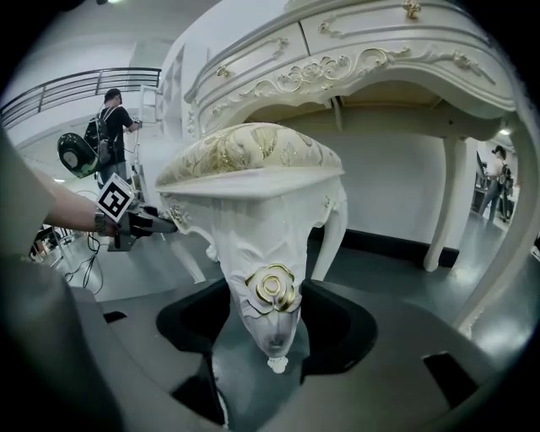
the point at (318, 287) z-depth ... 67 millimeters
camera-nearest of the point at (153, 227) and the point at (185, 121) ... The point at (153, 227)
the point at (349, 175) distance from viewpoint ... 489 millimeters
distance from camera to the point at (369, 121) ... 343 millimeters
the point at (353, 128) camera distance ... 390 millimeters
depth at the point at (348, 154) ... 452 millimeters
